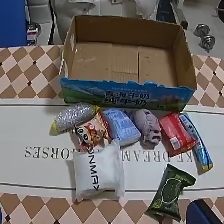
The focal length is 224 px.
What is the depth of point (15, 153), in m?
0.519
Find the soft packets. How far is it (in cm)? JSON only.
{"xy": [128, 129], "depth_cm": 52.6}
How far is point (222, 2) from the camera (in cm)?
183.4
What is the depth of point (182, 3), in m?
1.865
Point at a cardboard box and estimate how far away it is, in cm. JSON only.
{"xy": [186, 58], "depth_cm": 57.1}
